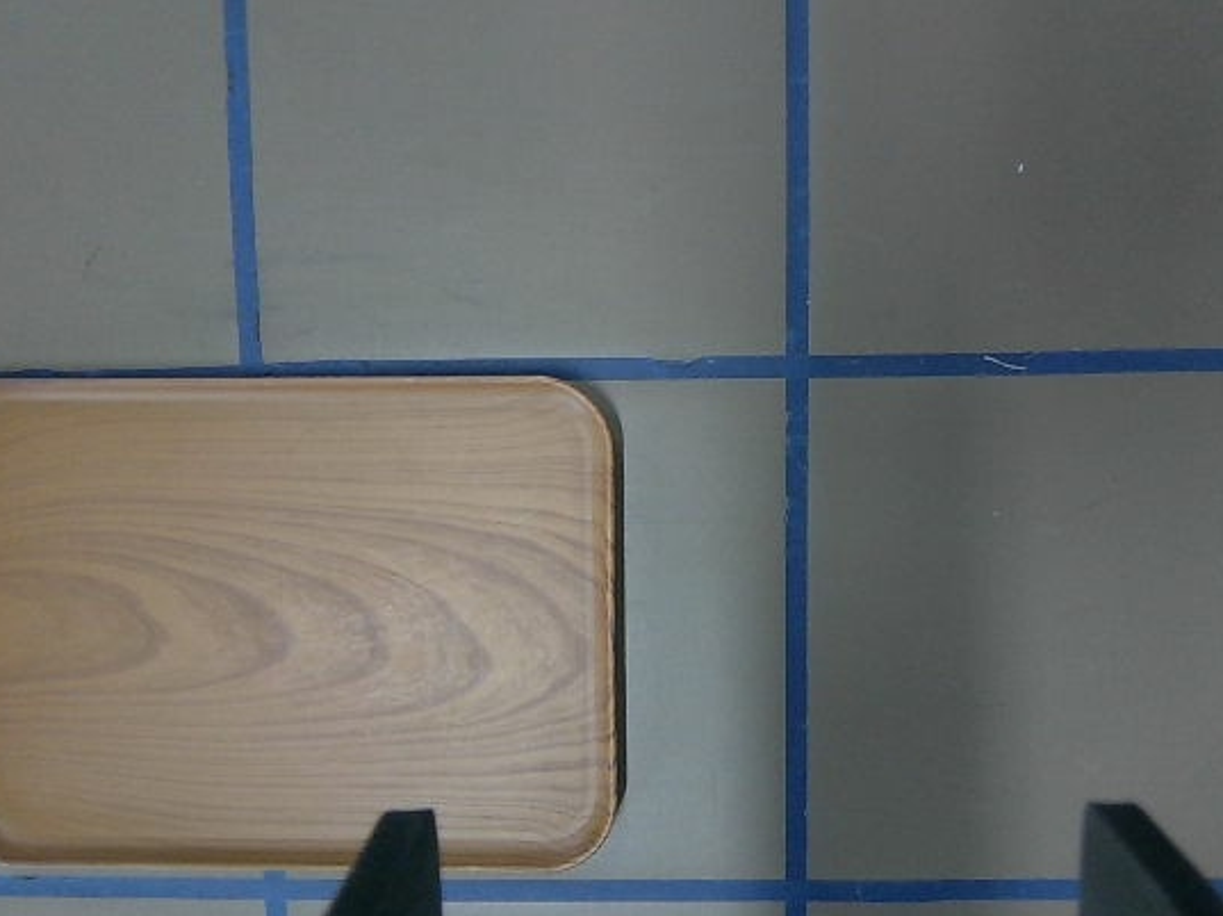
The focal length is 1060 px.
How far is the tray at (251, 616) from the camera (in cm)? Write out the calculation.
True size ~ 22.6 cm
Edges: (277, 379), (277, 864)
Size in the image = 864 - 379 = 485 px
Depth = focal length * true size / size in the image = 1060 * 22.6 / 485 = 49.4 cm
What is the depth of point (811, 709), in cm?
48.0
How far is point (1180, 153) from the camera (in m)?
0.46
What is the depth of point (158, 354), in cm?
47.5
